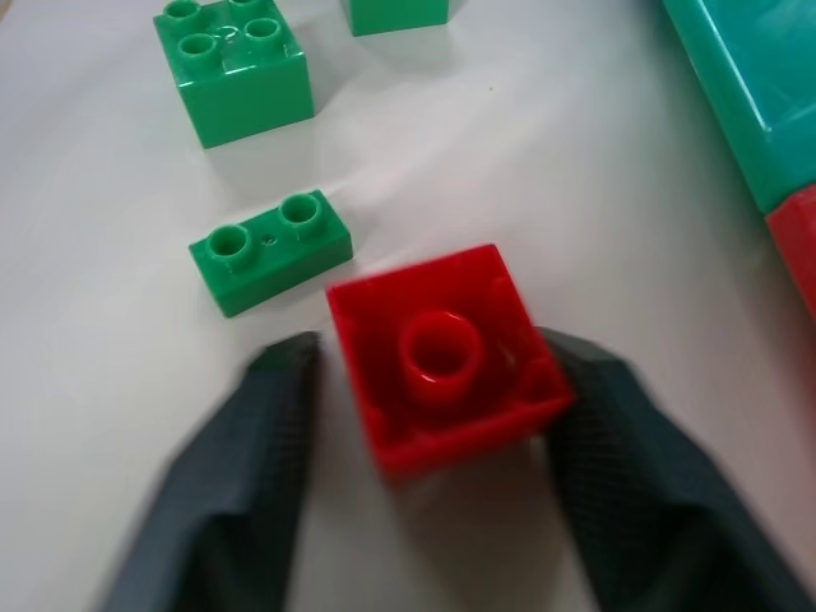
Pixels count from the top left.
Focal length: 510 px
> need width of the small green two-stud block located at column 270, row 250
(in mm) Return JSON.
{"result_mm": 17}
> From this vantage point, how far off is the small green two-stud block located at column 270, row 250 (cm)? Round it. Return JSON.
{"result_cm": 11}
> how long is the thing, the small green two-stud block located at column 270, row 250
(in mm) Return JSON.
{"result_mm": 31}
